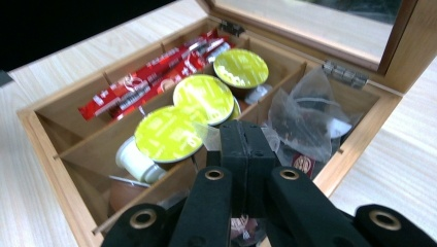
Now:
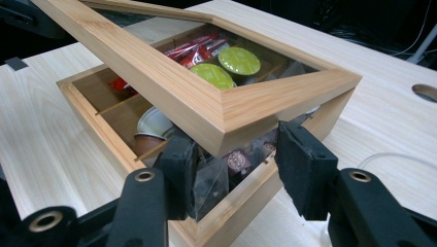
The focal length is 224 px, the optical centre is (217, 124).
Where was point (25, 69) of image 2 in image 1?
[11, 85]
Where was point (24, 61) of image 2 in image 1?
[10, 75]
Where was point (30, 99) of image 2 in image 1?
[12, 120]
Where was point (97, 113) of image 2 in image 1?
[56, 156]
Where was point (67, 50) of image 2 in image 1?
[56, 58]
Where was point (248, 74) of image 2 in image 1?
[253, 86]
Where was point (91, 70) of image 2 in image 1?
[59, 92]
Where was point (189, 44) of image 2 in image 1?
[177, 50]
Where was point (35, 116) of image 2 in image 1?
[15, 142]
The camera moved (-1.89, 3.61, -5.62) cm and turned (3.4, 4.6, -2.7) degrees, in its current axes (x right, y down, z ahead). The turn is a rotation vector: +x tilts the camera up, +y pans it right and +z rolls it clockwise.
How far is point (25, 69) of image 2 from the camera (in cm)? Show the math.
In image 1: (11, 85)
Lens distortion: small
Without the rotation = (11, 85) rotated by (-3.4, -4.6, 2.7) degrees = (-20, 85)
Parallax in x = -20 - 25 = -45 px
Pixels from centre = -20 - 217 = -237 px
Depth = (focal length * move right - pixels from centre * move ahead) / parallax = (224 * (-1.89) - (-237) * (-5.62)) / (-45) = (-423.36 - 1331.94) / (-45) = -1755.3 / (-45) = 39.0 cm
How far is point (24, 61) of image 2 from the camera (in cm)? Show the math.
In image 1: (10, 75)
Lens distortion: small
Without the rotation = (10, 75) rotated by (-3.4, -4.6, 2.7) degrees = (-20, 75)
Parallax in x = -20 - 24 = -44 px
Pixels from centre = -20 - 217 = -237 px
Depth = (focal length * move right - pixels from centre * move ahead) / parallax = (224 * (-1.89) - (-237) * (-5.62)) / (-44) = (-423.36 - 1331.94) / (-44) = -1755.3 / (-44) = 39.9 cm
